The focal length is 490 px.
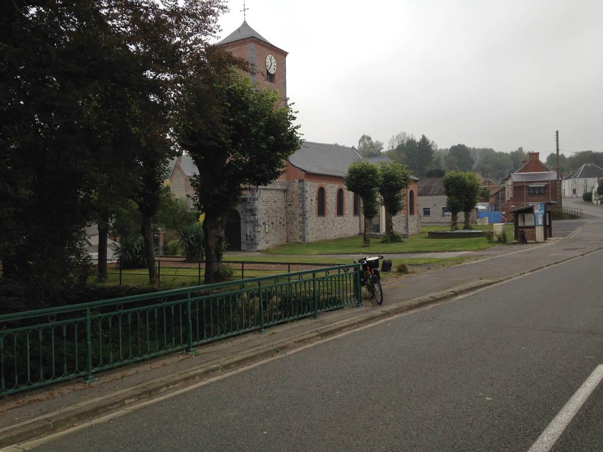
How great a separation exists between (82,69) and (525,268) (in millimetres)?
14974

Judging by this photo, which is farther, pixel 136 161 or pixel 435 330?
pixel 136 161

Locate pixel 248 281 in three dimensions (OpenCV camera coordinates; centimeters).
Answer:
(-85, 89, 788)

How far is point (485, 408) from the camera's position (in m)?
4.64

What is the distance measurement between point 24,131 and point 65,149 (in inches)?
34.2

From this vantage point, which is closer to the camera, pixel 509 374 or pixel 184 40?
pixel 509 374

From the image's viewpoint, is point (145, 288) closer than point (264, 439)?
No

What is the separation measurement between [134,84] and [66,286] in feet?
15.5

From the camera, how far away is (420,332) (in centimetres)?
812

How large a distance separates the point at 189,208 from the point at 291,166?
11.3 m

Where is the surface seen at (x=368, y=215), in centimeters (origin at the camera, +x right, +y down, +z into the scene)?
(477, -76, 3506)

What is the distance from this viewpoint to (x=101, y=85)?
912cm

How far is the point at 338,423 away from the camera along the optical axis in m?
4.42

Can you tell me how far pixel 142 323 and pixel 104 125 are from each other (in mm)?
5595

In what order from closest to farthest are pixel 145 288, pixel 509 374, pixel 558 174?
pixel 509 374
pixel 145 288
pixel 558 174

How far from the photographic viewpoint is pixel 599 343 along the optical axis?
22.7 ft

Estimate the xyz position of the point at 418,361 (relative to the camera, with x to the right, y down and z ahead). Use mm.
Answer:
(1510, 1747, 6316)

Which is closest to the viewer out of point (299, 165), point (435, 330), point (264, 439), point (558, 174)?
point (264, 439)

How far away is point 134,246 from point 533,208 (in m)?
22.5

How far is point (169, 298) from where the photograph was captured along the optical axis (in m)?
13.0

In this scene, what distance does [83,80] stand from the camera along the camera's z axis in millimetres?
8977

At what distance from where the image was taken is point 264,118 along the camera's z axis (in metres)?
16.0

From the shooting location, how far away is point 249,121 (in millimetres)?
15859
